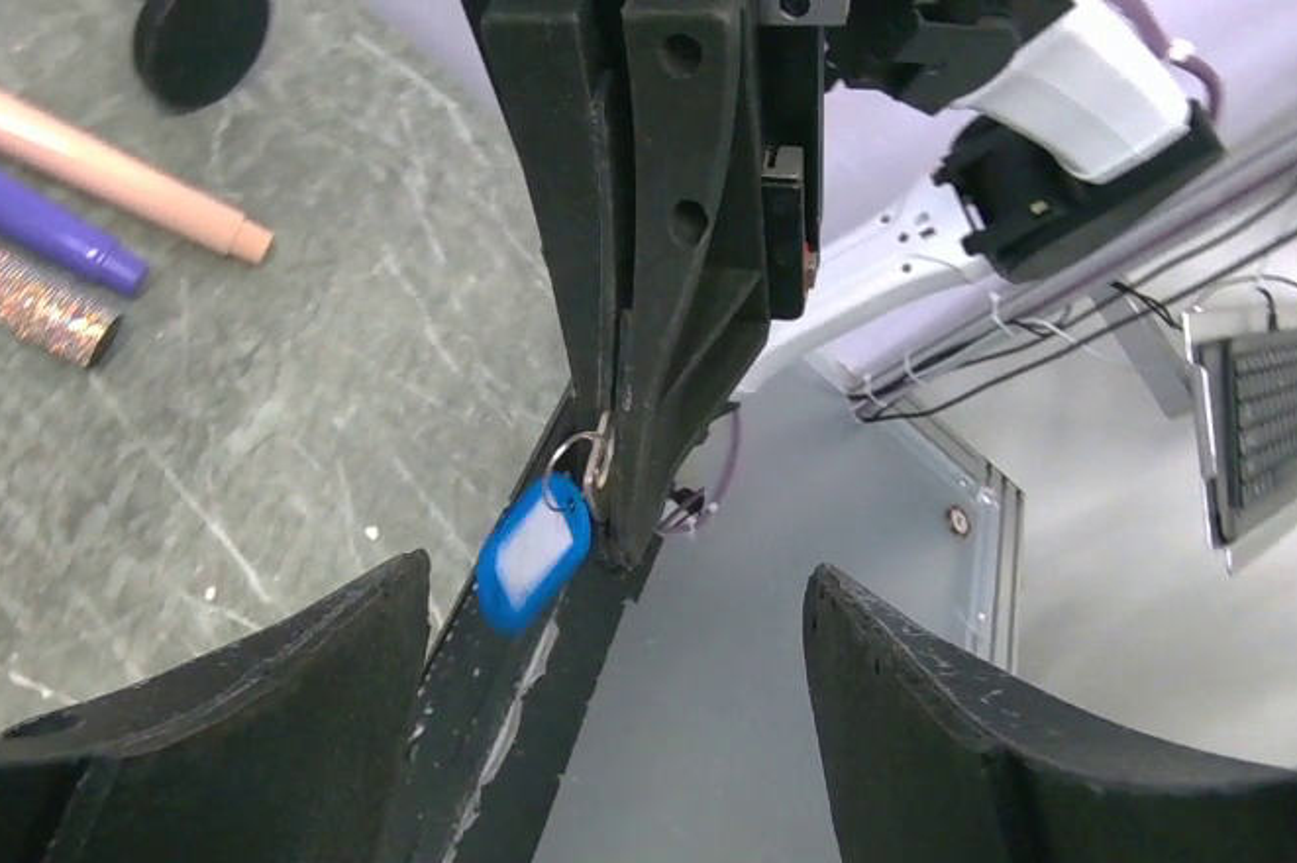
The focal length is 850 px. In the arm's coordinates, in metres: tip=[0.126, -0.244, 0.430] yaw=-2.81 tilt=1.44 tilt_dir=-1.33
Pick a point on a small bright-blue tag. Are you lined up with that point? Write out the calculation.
Small bright-blue tag: at (538, 544)
Spot straight below the gripper: (207, 829)
Gap right in the picture ≈ 0.004 m
Gap up in the picture ≈ 0.024 m
Picture right, in the arm's axes = (cos(yaw), sin(yaw)) = (cos(-2.81), sin(-2.81)) = (-0.946, -0.326)
Picture up, in the arm's axes = (-sin(yaw), cos(yaw)) = (0.326, -0.946)
Move = gap right * picture right + gap up * picture up = 0.004 * (-0.946, -0.326) + 0.024 * (0.326, -0.946) = (0.004, -0.024) m
Goal = tip + move = (0.126, -0.244) + (0.004, -0.024) = (0.130, -0.268) m
Distance to move = sqrt(0.004^2 + (-0.024)^2) = 0.024 m
Lined up (within 0.02 m)? 0.024 >= 0.02, so no
